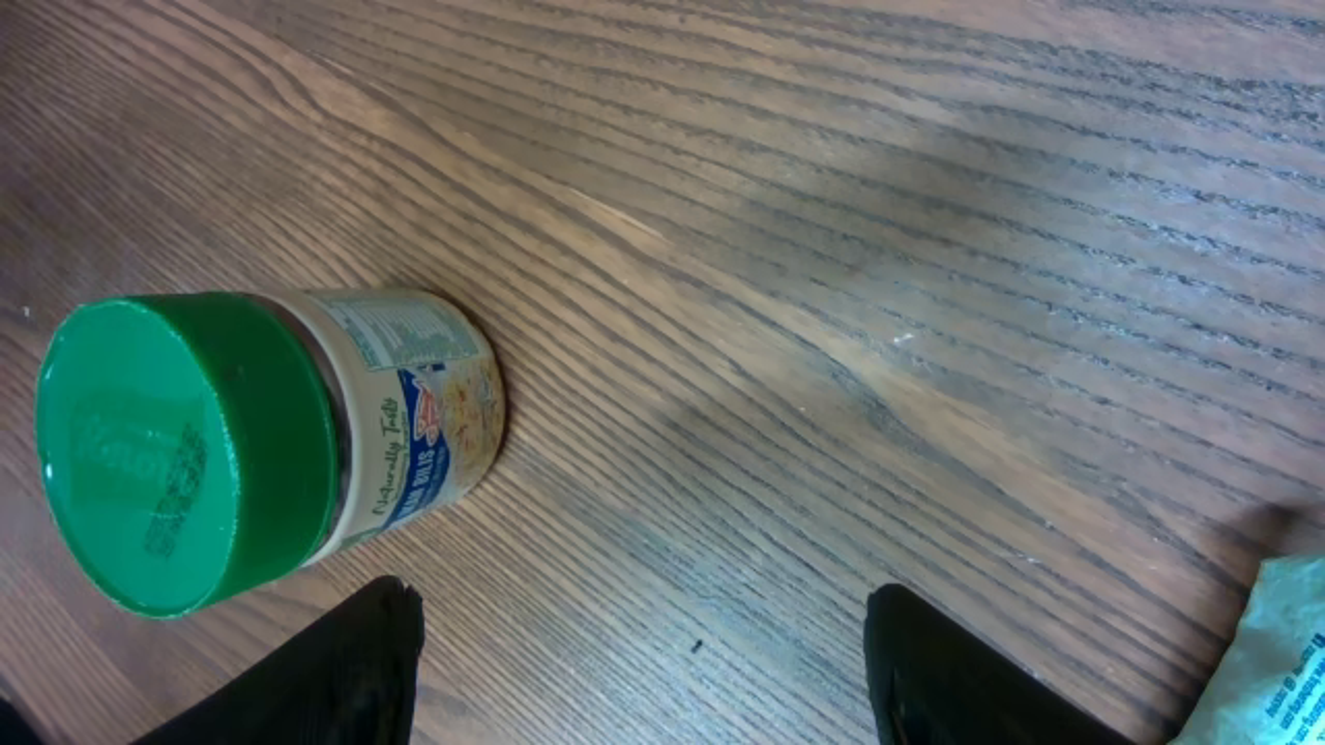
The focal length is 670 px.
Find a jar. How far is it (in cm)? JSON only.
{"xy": [228, 448], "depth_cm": 12.1}
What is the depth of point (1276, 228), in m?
0.124
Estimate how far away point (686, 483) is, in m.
0.178
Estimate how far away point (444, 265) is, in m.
0.203
